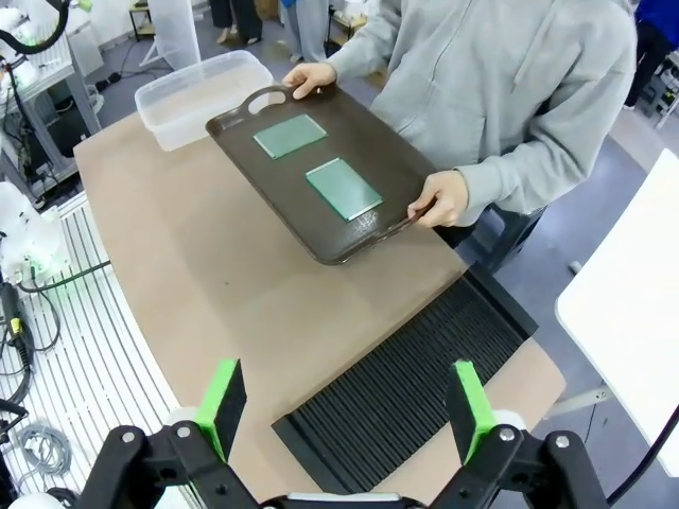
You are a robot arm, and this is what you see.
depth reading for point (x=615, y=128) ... 254.9cm
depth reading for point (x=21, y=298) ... 74.7cm
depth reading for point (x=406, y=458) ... 54.3cm
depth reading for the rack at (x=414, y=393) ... 59.8cm
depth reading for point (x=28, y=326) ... 72.3cm
